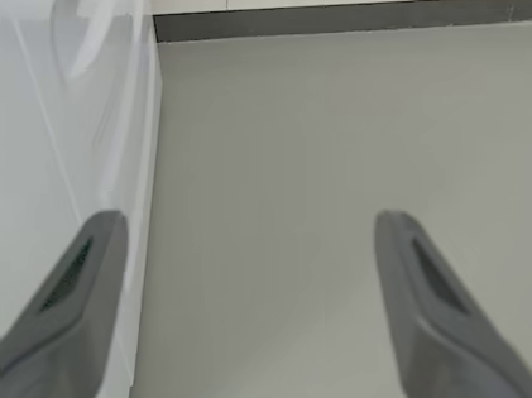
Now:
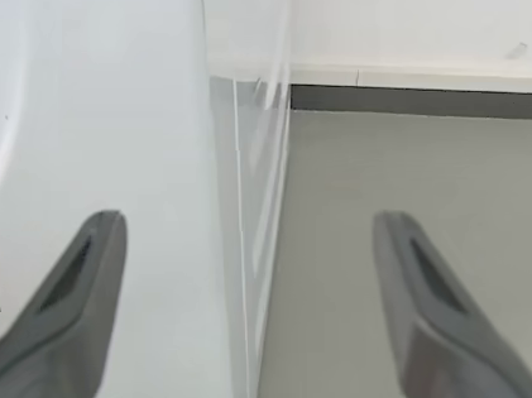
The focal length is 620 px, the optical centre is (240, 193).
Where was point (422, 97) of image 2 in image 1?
[295, 17]
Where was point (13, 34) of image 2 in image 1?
out of view
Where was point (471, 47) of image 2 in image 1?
out of view
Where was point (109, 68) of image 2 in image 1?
out of view
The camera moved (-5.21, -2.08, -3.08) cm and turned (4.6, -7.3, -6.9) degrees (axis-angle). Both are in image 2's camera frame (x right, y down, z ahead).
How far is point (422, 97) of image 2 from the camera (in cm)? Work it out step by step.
In image 1: (295, 17)
Lens distortion: small
Without the rotation = (295, 17) rotated by (-4.6, 7.3, 6.9) degrees = (392, 79)
Parallax in x = 392 − 422 = -30 px
Pixels from centre = 392 − 240 = 152 px
Depth = (focal length × move right − pixels from centre × move ahead) / parallax = (620 × (-5.21) − 152 × (-3.08)) / (-30) = (-3230.2 − (-468.16)) / (-30) = -2762.04 / (-30) = 92.1 cm
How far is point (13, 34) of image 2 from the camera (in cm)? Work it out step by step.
In image 1: out of view, so can't triangulate
Depth by eye ≈ 25.1 cm
